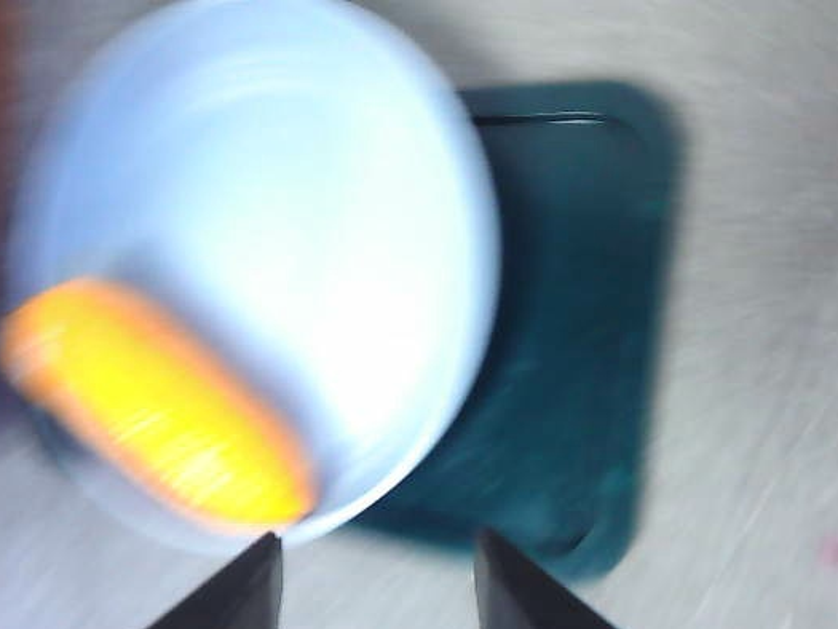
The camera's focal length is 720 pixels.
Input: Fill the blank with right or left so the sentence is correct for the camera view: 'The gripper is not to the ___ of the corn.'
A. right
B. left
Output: B
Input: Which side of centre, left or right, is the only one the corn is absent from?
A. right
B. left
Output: A
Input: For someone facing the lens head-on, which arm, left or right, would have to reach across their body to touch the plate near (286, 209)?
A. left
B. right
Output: A
